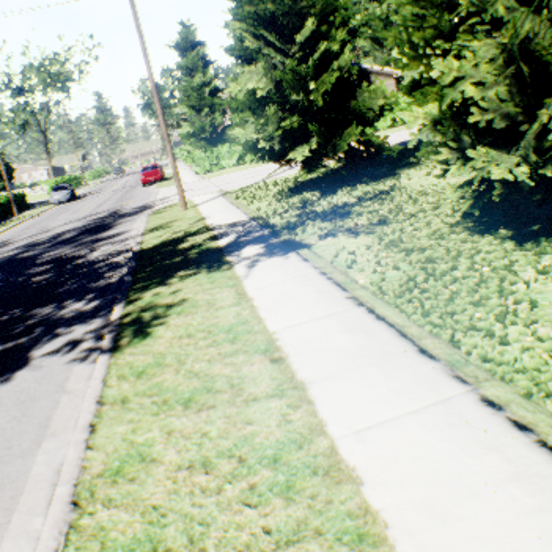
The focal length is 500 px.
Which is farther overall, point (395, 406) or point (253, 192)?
point (253, 192)

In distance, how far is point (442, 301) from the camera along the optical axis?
19.5 feet

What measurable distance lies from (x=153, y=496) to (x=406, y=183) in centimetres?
1197

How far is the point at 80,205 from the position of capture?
36210 mm

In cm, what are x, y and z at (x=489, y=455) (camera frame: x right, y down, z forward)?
(134, 109, 345)

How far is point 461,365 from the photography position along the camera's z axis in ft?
14.7

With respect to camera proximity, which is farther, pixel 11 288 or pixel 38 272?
pixel 38 272

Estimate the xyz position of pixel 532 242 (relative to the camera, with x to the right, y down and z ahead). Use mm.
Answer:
(3547, -508, 7098)

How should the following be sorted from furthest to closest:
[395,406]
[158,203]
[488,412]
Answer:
[158,203] → [395,406] → [488,412]

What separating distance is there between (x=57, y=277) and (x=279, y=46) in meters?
8.68

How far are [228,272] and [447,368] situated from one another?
5.06 metres

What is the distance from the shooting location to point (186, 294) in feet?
27.1

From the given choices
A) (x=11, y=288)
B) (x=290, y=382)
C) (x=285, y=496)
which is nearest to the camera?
(x=285, y=496)

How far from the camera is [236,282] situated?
8.27 meters

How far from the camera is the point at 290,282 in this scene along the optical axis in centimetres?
767

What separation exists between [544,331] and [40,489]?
462cm

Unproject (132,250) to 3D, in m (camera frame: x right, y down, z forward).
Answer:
(-3.94, -0.77, 13.78)

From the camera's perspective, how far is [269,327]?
20.3 feet

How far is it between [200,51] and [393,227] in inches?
1352

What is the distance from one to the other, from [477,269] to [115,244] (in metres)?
11.7

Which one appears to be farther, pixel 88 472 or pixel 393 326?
pixel 393 326

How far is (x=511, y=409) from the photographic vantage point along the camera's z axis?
380 centimetres

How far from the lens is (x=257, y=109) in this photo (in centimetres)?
1495
